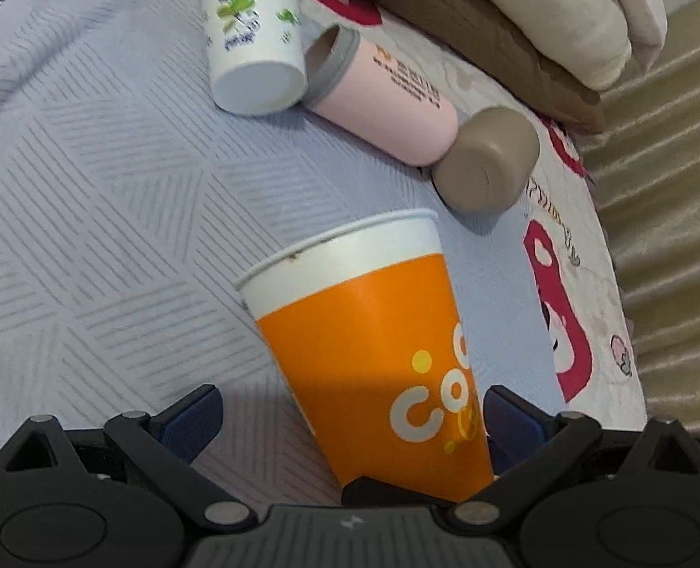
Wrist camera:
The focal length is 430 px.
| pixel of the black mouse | No black mouse in this image |
